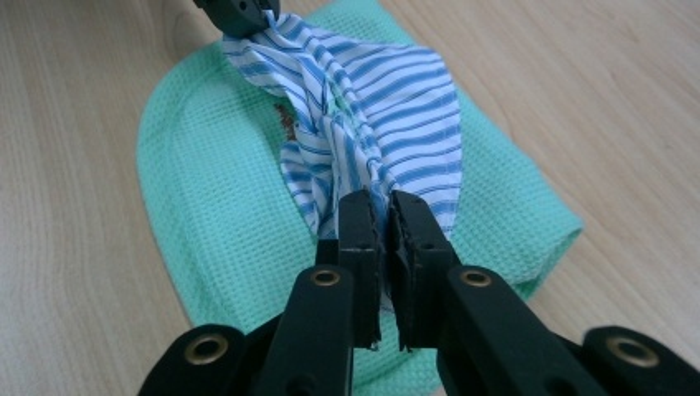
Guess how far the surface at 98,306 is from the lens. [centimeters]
12.0 cm
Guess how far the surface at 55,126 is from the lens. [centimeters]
14.7 cm
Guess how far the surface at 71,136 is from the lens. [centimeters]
14.6 cm
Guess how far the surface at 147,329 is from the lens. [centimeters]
11.9 cm
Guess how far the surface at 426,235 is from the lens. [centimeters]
8.0 cm
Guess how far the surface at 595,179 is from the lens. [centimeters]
18.8 cm
